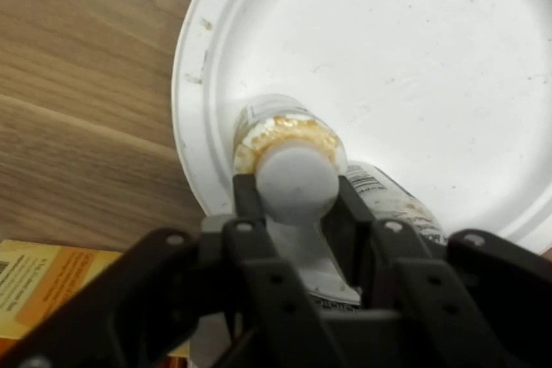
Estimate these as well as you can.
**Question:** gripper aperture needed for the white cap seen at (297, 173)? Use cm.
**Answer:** 2.7 centimetres

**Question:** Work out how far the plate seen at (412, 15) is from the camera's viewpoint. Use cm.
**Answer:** 23.2 centimetres

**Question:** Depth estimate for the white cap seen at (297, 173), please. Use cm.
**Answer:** 15.5 centimetres

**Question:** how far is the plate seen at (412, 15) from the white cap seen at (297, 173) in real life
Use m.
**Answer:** 0.127 metres

